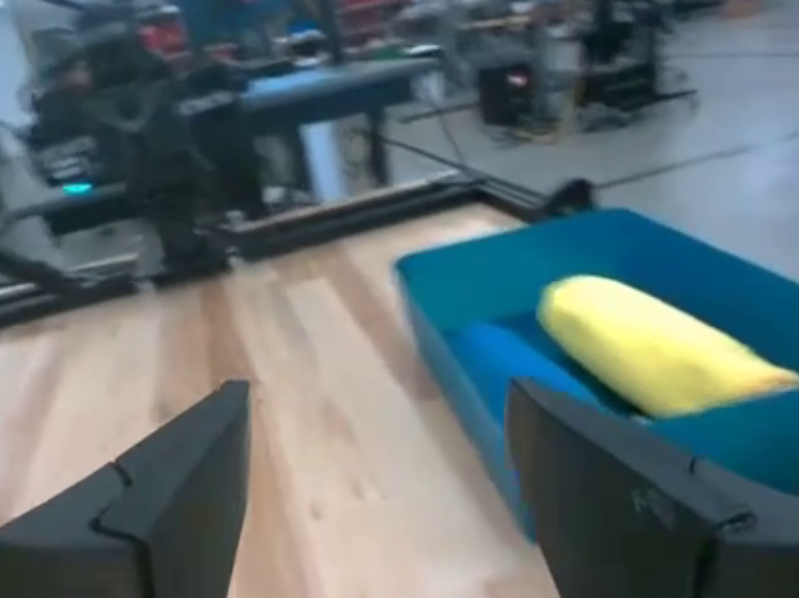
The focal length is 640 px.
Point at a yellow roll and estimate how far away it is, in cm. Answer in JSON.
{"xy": [672, 364], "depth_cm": 33.7}
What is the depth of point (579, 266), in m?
0.494
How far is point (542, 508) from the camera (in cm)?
9.2
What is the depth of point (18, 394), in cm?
55.1
